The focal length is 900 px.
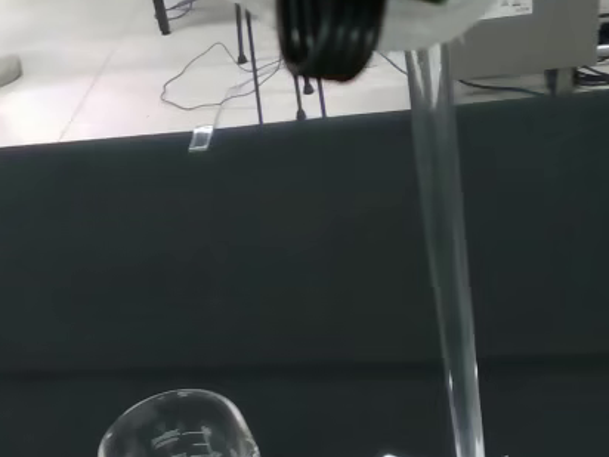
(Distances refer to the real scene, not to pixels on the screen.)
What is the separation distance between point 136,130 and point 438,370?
2117 mm

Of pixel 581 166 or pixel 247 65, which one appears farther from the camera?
pixel 247 65

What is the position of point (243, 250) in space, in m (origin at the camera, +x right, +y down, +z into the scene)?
(-0.047, 0.017, 0.691)

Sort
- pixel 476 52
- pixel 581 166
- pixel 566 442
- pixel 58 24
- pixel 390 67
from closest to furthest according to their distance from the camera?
1. pixel 566 442
2. pixel 581 166
3. pixel 476 52
4. pixel 390 67
5. pixel 58 24

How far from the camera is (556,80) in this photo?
2.355 meters

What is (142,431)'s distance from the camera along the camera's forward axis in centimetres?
42.7

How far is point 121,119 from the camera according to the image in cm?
264.0

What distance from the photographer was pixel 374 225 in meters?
0.696

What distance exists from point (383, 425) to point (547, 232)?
217mm

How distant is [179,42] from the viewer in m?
3.079

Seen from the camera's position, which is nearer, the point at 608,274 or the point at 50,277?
the point at 608,274

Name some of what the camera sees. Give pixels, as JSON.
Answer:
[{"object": "glass rod", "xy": [448, 286]}]

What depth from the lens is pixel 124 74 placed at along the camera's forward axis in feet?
9.527

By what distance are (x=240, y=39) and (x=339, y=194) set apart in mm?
2281

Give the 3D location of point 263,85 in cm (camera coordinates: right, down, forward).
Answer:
(-12.2, -43.0, 271.9)

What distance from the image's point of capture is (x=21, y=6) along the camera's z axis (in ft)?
11.796

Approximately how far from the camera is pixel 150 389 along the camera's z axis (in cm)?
57.3

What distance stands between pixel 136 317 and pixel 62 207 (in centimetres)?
18.8
